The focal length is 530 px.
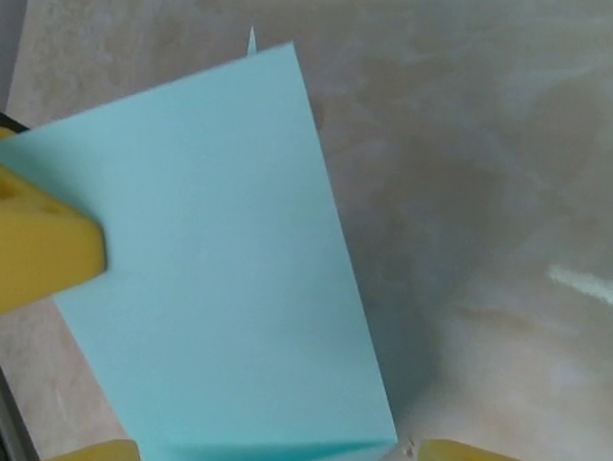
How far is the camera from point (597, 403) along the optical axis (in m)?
0.124

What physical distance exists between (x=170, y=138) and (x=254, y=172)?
0.021 meters

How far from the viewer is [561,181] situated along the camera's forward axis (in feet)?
0.458

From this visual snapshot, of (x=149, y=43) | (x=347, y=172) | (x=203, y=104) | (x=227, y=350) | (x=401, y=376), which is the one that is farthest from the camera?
(x=149, y=43)

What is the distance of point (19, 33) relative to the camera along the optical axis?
62.1cm

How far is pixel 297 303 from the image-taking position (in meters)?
0.126

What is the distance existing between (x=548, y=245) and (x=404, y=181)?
5.1 cm

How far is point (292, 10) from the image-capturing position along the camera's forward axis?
0.232 m

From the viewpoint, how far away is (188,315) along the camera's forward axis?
0.441ft

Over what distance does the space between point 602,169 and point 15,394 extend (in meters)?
0.470

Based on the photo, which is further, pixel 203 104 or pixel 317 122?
pixel 317 122

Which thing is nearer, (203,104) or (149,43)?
(203,104)

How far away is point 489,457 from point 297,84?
7.6 cm

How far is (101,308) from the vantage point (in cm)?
14.1

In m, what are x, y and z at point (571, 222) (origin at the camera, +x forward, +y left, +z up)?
(0.136, -0.066, 0.002)

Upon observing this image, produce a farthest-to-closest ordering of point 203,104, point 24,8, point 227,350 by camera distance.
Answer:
point 24,8, point 227,350, point 203,104

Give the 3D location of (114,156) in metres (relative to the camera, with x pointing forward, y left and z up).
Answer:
(0.125, 0.046, 0.018)

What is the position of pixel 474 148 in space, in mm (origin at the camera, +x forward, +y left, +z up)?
(159, -49, 24)

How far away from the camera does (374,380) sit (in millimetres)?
130

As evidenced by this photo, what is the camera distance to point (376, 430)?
0.445 ft

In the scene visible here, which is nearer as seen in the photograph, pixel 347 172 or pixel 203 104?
pixel 203 104

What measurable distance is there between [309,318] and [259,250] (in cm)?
2.0

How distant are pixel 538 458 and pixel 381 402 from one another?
0.135 ft
